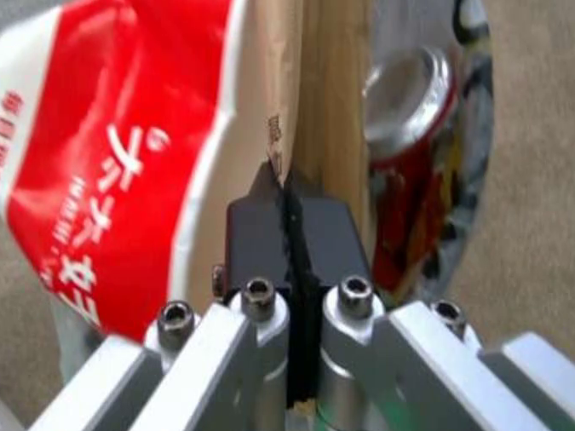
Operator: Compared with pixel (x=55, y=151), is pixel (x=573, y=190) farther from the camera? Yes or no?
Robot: yes
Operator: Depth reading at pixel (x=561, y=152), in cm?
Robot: 56.4
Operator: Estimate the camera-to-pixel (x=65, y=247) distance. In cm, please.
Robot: 14.2
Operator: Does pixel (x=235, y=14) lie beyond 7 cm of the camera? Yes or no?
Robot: yes
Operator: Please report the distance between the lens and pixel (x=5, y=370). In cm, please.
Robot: 48.0
